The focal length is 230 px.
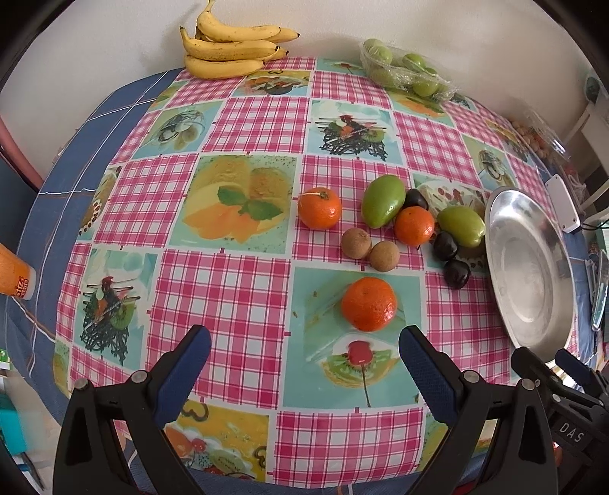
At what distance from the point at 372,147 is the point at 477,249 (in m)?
0.17

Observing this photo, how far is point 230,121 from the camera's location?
10.41 inches

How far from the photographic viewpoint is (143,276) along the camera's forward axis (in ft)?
0.62

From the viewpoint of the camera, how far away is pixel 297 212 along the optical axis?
198 millimetres

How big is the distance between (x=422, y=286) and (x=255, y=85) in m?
0.38

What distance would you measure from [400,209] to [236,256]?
156 mm

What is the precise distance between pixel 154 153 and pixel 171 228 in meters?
0.14

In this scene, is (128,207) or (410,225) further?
(128,207)

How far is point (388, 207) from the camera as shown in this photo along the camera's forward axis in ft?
0.62

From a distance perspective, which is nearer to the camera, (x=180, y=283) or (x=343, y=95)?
(x=180, y=283)

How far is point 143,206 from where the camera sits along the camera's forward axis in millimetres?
217

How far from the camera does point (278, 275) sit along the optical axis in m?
0.20

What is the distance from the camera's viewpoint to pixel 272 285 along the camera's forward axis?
192 mm

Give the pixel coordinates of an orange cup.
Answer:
[15,274]

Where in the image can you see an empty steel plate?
(529,267)

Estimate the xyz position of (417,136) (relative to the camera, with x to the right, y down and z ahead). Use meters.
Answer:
(0.160, -0.175, 0.266)

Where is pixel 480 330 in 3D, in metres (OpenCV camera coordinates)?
(0.180, 0.070, 0.179)

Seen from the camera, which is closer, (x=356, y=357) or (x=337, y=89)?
(x=356, y=357)

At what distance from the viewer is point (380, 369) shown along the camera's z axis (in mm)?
168
